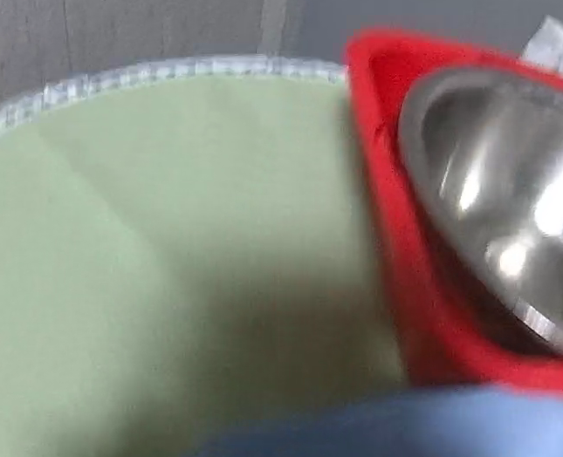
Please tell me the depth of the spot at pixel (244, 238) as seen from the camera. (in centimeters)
26.9 cm

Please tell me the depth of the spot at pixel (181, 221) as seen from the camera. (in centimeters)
26.6 cm

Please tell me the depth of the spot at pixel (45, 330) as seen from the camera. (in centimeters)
21.9 cm

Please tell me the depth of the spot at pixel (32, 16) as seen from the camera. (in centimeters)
61.2 cm

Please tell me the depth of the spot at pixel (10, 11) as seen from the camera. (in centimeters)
58.3 cm

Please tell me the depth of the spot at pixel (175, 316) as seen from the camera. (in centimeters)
23.7 cm

